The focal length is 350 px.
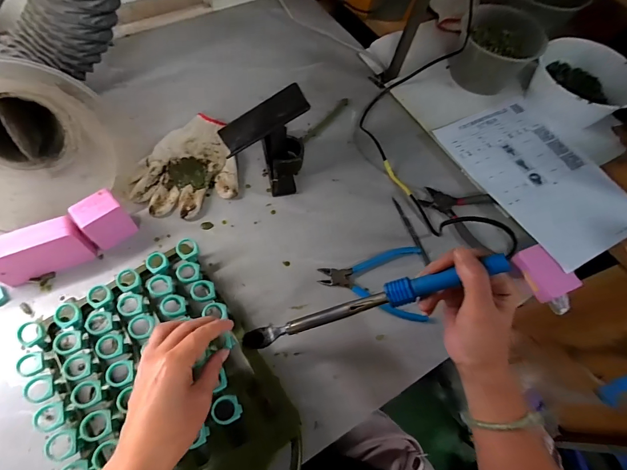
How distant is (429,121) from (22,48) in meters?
0.652

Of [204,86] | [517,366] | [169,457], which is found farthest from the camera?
[517,366]

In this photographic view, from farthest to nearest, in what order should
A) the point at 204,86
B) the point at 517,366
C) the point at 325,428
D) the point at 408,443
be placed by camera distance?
the point at 517,366 > the point at 204,86 > the point at 408,443 > the point at 325,428

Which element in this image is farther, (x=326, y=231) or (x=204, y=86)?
(x=204, y=86)

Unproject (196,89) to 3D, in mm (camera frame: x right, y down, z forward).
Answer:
(-212, -260, 628)

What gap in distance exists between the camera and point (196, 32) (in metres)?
0.703

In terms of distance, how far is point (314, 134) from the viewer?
614 millimetres

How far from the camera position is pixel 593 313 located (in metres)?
0.659

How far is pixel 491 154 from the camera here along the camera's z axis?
61.8 cm

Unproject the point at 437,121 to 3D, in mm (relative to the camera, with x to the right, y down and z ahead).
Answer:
(220, -202, 638)

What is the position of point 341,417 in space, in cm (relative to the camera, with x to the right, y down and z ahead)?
(3.2, 21.6, 41.0)

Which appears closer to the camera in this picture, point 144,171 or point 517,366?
point 144,171

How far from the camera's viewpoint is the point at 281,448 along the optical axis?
1.163ft

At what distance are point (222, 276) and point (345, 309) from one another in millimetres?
190

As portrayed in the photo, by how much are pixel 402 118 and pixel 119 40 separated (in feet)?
1.910

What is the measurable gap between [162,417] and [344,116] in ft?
1.790

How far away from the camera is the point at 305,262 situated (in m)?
0.494

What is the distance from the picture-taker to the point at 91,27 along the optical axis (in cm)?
51.2

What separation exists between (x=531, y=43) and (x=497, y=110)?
0.122 meters

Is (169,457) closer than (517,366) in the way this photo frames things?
Yes

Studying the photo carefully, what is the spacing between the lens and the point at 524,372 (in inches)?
30.53

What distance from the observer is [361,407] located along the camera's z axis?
16.53 inches

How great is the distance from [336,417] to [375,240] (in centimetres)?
24.8
